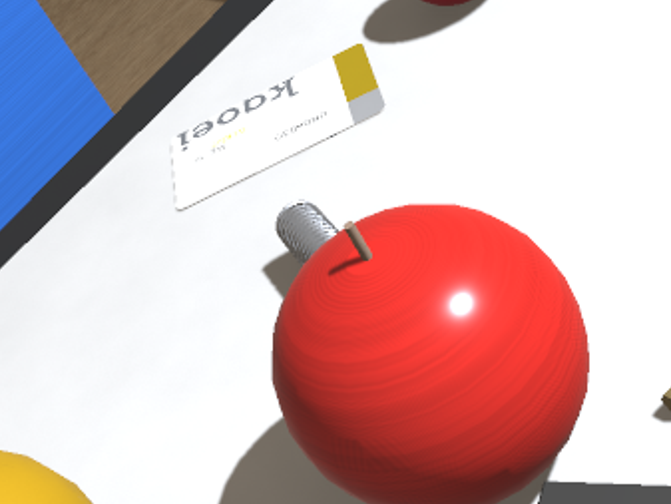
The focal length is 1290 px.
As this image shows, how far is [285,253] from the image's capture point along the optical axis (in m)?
0.428

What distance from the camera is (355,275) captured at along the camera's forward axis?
0.947 feet

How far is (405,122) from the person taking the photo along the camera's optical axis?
453 mm

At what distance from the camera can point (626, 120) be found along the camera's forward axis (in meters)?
0.400

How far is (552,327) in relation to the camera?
28.6 centimetres

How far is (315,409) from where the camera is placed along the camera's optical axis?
0.287 meters

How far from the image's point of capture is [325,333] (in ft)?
0.937

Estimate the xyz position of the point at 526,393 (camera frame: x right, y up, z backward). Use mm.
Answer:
(40, -30, -280)

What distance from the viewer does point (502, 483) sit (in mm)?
289

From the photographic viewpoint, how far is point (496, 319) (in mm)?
278
